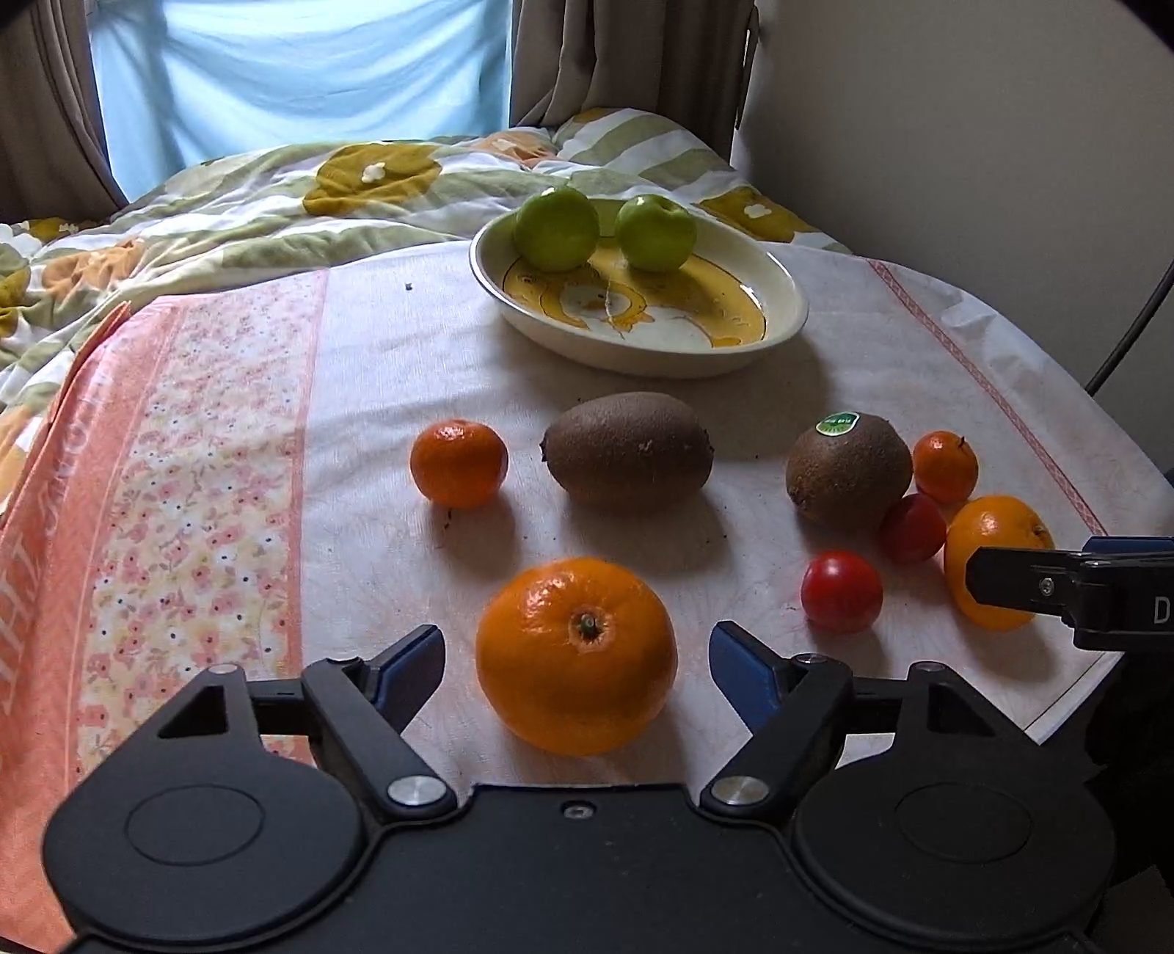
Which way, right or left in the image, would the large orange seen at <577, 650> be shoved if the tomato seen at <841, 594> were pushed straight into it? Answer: left
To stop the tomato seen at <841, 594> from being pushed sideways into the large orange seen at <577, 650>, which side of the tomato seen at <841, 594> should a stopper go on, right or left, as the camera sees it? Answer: left
